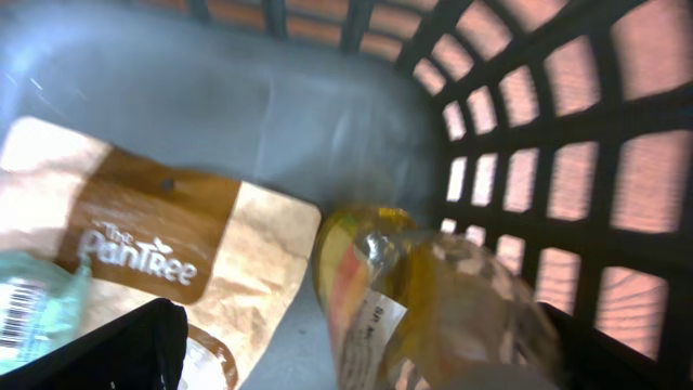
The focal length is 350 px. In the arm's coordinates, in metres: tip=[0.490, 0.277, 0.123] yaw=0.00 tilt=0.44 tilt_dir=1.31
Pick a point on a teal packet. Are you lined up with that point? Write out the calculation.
Teal packet: pixel (41, 290)
Where the gripper would land: (325, 256)
Gap right in the image ~ -0.118 m
Gap up in the image ~ -0.008 m
Image right, in the arm's axes = (cos(yaw), sin(yaw)) = (cos(0.00), sin(0.00)) = (1.000, 0.000)
Image up, in the arm's axes = (-sin(yaw), cos(yaw)) = (0.000, 1.000)
Move = gap right * image right + gap up * image up = -0.118 * (1.000, 0.000) + (-0.008) * (0.000, 1.000) = (-0.118, -0.008) m
Goal = tip + move = (0.490, 0.277) + (-0.118, -0.008) = (0.372, 0.269) m
Length of the move = sqrt((-0.118)**2 + (-0.008)**2) = 0.118 m
Lined up (within 0.02 m)? 0.118 >= 0.02, so no
